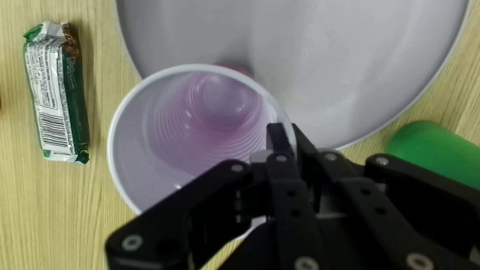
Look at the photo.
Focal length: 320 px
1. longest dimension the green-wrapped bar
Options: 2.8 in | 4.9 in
4.9 in
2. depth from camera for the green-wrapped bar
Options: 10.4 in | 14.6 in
10.4 in
